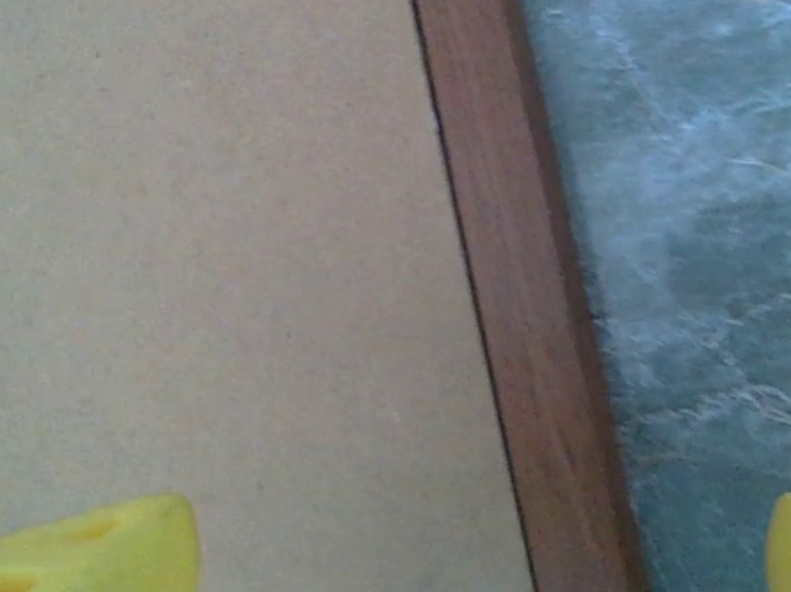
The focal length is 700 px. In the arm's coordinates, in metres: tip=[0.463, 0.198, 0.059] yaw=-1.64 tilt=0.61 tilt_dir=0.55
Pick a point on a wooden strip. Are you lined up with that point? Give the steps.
Wooden strip: pixel (592, 591)
Going straight down, the gripper lands at: (550, 470)
Offset right in the image ≈ 0.007 m
Offset up in the image ≈ -0.021 m
Image right, in the arm's axes = (cos(yaw), sin(yaw)) = (cos(-1.64), sin(-1.64)) = (-0.069, -0.998)
Image up, in the arm's axes = (-sin(yaw), cos(yaw)) = (0.998, -0.069)
Move = offset right × image right + offset up × image up = 0.007 × (-0.069, -0.998) + (-0.021) × (0.998, -0.069) = (-0.021, -0.006) m
Goal = tip + move = (0.463, 0.198) + (-0.021, -0.006) = (0.442, 0.192) m
Length of the move = √((-0.021)² + (-0.006)²) = 0.022 m
Lined up (within 0.02 m)? 0.022 ≥ 0.02, so no
